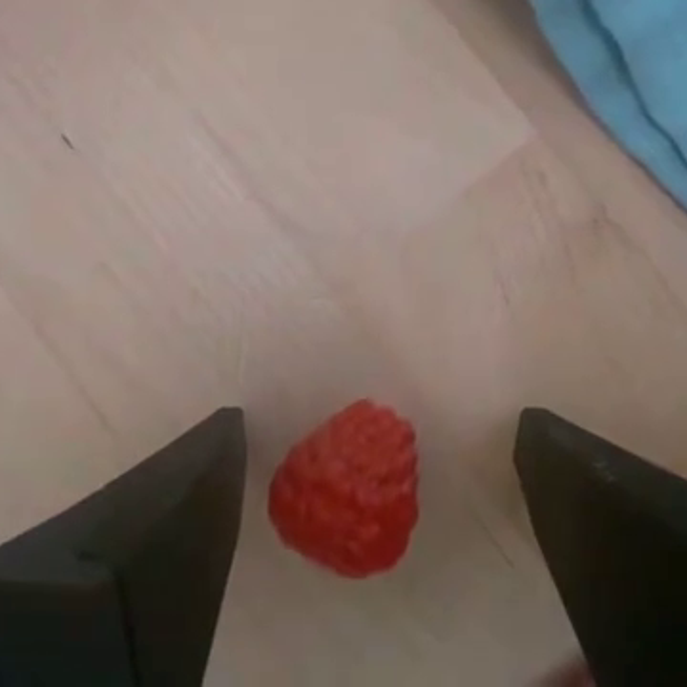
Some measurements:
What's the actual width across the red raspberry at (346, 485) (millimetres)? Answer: 21 mm
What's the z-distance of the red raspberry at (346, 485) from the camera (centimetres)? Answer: 8.6 cm
